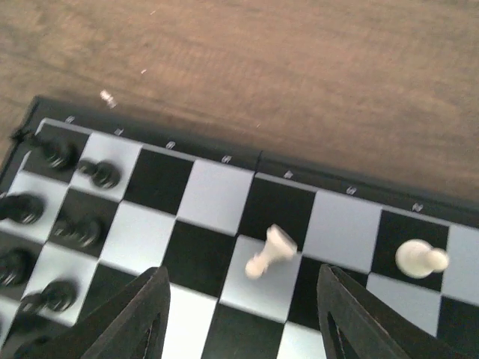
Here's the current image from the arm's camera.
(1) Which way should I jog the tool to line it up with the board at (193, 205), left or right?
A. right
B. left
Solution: B
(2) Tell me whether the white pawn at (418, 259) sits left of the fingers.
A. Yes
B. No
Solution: B
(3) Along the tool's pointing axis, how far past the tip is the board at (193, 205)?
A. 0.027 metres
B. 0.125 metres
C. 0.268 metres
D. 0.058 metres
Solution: D
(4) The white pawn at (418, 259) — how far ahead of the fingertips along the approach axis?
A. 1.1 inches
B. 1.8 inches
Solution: A
